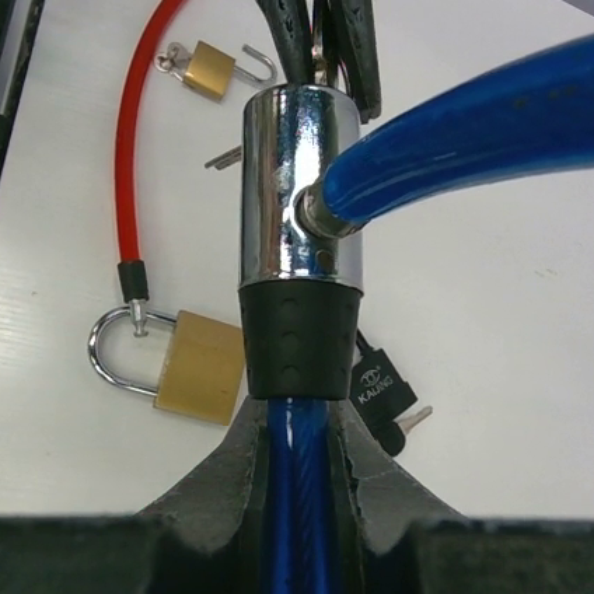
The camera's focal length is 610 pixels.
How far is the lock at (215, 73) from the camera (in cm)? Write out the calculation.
Real size: about 3.9 cm
Edge pixels: (213, 100), (218, 49)
Size in the image = sqrt((218 - 213)^2 + (100 - 49)^2) = 51 px
Depth = focal length * real size / size in the image = 610 * 3.9 / 51 = 46.6 cm
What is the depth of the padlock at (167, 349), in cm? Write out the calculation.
Real size: about 5.8 cm
Edge pixels: (154, 403), (176, 316)
Size in the image = sqrt((176 - 154)^2 + (403 - 316)^2) = 90 px
Depth = focal length * real size / size in the image = 610 * 5.8 / 90 = 39.3 cm
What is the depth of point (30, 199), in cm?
38.8
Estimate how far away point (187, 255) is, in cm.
42.2
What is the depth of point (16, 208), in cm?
38.3
